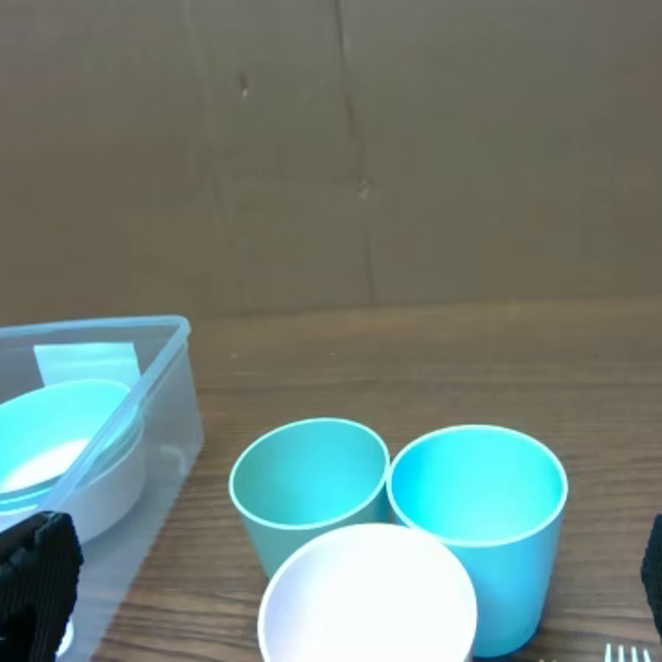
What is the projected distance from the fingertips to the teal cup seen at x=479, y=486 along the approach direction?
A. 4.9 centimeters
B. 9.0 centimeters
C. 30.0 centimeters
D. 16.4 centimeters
D

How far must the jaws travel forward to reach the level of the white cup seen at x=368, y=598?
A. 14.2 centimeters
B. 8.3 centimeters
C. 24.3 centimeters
B

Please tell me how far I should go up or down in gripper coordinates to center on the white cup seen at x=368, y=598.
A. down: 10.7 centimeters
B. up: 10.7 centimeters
A

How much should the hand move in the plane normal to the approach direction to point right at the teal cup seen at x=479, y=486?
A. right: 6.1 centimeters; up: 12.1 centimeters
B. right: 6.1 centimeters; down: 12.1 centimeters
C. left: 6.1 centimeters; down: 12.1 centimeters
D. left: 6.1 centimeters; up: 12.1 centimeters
B

